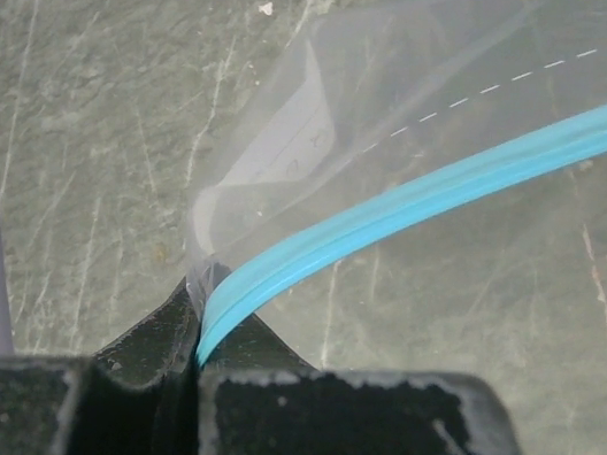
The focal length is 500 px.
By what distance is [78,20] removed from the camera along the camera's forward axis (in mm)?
457

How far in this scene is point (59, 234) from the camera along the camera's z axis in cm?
45.7

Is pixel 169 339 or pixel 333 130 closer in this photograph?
pixel 169 339

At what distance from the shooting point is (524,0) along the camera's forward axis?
36.0cm

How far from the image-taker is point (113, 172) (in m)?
0.442

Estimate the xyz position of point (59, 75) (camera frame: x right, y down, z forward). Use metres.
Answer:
(-0.243, -0.152, 0.462)

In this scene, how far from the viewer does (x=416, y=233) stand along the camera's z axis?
0.371 m

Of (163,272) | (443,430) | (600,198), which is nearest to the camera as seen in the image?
(443,430)

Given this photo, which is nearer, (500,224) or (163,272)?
(500,224)

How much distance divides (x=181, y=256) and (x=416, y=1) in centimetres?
27.3

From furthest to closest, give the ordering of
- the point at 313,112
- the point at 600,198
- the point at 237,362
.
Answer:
the point at 313,112
the point at 600,198
the point at 237,362

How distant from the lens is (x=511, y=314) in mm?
354

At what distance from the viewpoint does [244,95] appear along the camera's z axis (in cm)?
40.8

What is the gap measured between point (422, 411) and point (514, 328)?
1.148 ft

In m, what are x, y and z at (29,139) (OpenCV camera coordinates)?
(-0.280, -0.090, 0.470)

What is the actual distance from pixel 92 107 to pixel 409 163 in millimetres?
295

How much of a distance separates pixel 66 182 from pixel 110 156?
57 mm

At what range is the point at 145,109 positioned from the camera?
17.07 inches

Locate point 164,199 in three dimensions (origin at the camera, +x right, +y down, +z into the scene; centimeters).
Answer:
(-12.3, -2.5, 42.6)

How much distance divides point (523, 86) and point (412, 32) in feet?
0.281

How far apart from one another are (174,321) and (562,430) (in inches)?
13.10

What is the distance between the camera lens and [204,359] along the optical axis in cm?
8.0

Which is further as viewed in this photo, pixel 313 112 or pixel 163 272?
pixel 163 272
